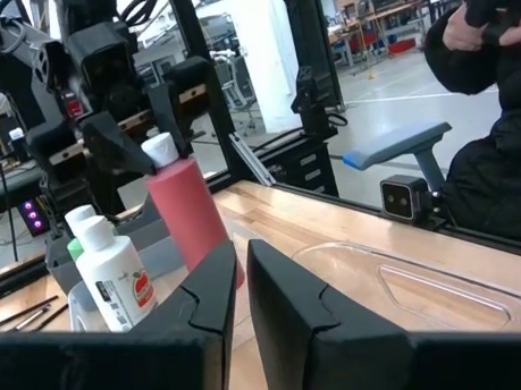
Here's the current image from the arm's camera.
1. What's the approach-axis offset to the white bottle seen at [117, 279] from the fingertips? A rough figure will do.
18 cm
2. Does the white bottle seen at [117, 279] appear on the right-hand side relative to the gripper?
nope
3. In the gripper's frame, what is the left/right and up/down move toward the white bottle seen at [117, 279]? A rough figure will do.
left 9 cm; down 13 cm
